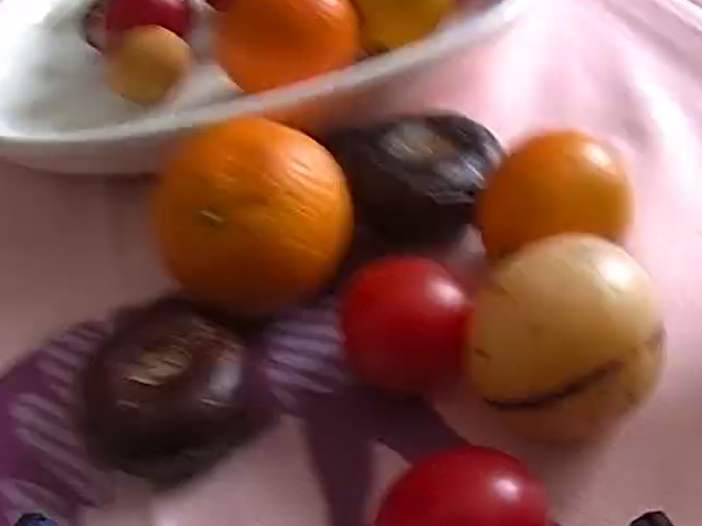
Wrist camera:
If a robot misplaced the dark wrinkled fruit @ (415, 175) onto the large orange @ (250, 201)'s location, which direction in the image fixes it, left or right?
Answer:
right
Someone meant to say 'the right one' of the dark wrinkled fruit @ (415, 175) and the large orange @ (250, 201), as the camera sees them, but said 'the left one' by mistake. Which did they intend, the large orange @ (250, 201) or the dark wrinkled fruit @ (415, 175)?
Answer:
the dark wrinkled fruit
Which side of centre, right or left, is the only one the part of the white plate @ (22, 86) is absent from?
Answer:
right
